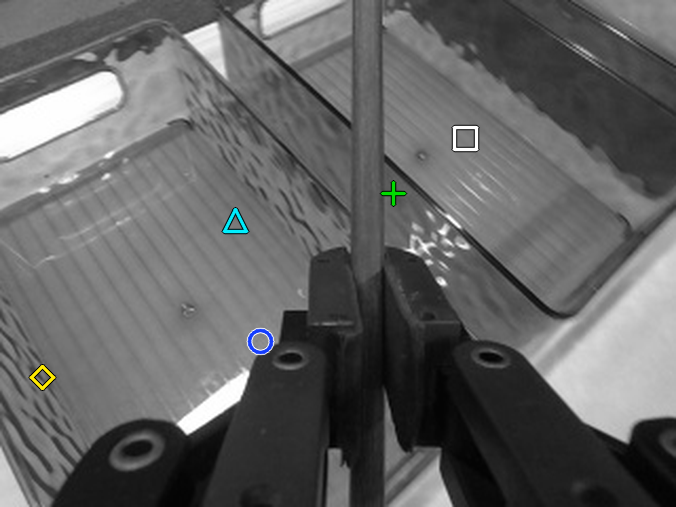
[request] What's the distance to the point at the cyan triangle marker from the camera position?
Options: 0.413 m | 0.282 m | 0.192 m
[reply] 0.282 m
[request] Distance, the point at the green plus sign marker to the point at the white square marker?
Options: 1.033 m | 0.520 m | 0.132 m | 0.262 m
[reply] 0.132 m
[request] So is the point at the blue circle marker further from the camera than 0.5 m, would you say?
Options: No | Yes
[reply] No
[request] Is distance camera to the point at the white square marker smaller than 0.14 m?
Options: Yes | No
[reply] No
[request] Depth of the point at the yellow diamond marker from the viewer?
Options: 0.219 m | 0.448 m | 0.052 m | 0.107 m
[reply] 0.219 m
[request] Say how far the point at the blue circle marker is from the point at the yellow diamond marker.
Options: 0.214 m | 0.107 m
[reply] 0.107 m
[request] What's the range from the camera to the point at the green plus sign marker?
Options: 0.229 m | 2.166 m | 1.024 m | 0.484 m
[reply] 0.229 m
